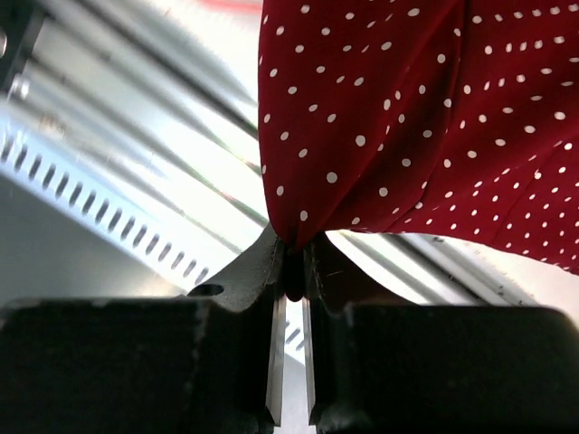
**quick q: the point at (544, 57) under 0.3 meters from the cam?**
Yes

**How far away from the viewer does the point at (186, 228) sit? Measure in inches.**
10.7 inches

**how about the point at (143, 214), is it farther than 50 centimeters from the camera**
No

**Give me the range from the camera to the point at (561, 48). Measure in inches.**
8.4 inches

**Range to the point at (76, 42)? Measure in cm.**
24.8 centimeters

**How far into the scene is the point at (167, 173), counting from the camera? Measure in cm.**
26.2 centimeters

